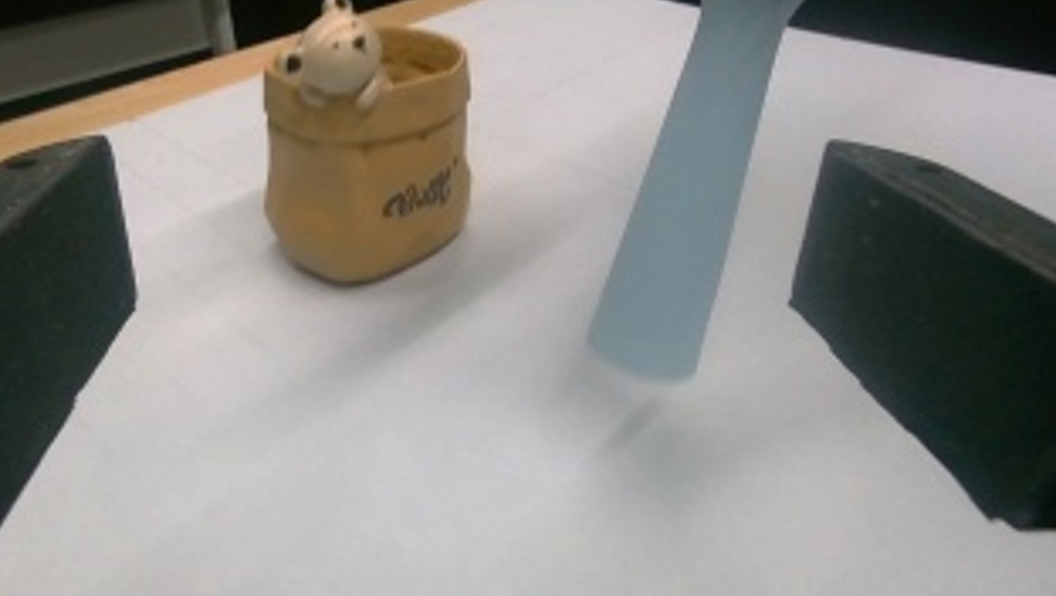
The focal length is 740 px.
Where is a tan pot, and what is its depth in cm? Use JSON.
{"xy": [374, 171], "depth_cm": 26.0}
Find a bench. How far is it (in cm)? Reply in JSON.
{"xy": [387, 485], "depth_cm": 20.7}
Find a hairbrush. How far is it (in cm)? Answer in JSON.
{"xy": [726, 116], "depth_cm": 18.9}
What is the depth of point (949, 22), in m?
0.618
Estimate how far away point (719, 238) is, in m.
0.196
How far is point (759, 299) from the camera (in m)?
0.276
